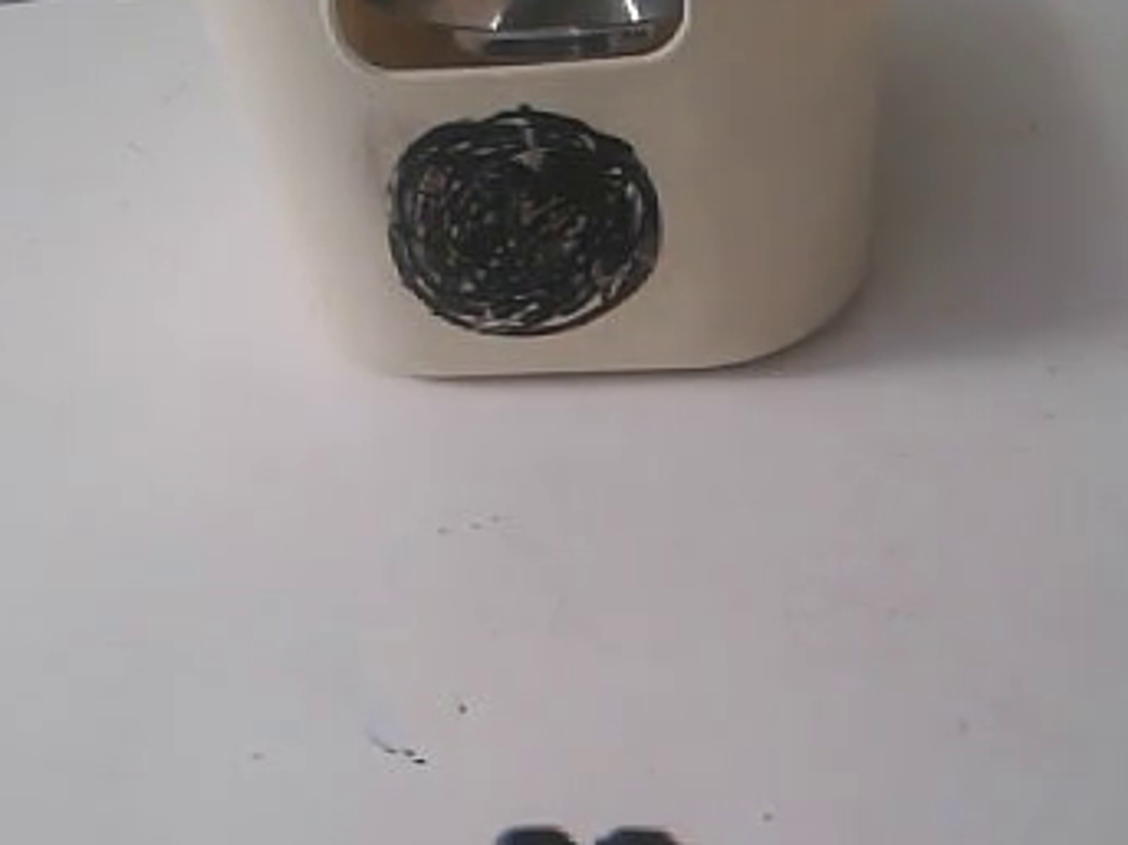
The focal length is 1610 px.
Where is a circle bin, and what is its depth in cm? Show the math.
Location: (767, 166)
Edges: (248, 90), (876, 90)
Size in pixels = 876 - 248 = 628 px
Real size ≈ 15.1 cm
Depth = focal length × real size / size in pixels = 1610 × 15.1 / 628 = 38.7 cm
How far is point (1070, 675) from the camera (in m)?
0.33
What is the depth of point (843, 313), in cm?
44.2
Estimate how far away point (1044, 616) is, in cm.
34.3
